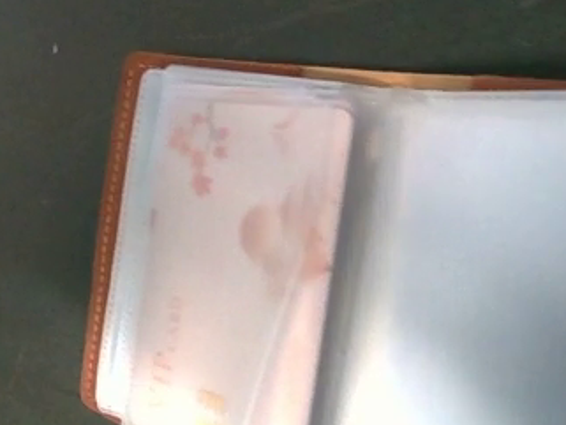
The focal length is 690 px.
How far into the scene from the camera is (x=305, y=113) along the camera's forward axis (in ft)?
0.49

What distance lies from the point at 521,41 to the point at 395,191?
0.04 m

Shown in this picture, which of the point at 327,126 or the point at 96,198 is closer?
the point at 327,126

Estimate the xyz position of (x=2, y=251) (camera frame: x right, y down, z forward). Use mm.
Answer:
(-98, 13, 232)

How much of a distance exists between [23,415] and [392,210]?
0.509ft

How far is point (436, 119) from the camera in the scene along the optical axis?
12.9 cm

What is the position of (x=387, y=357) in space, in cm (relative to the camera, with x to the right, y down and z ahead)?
(2.0, 2.8, 13.3)

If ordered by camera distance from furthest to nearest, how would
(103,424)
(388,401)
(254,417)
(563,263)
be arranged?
1. (103,424)
2. (254,417)
3. (388,401)
4. (563,263)

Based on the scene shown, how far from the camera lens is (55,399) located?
0.21 m

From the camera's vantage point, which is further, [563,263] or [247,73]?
[247,73]

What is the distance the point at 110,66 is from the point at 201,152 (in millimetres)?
57

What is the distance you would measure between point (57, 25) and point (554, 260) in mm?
171

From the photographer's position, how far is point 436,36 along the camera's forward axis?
0.477 ft

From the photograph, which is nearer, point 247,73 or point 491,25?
point 491,25

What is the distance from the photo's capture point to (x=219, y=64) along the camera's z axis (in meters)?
0.18

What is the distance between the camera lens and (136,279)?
17.7cm

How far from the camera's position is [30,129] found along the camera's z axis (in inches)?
8.88

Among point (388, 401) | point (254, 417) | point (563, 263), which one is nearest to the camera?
point (563, 263)

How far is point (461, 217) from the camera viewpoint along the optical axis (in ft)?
0.41

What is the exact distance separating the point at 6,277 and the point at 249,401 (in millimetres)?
119

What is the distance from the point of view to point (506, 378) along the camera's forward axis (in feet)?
0.38

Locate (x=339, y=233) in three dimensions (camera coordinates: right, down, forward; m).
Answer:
(0.011, 0.004, 0.143)

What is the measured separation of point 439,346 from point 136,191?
0.09 m
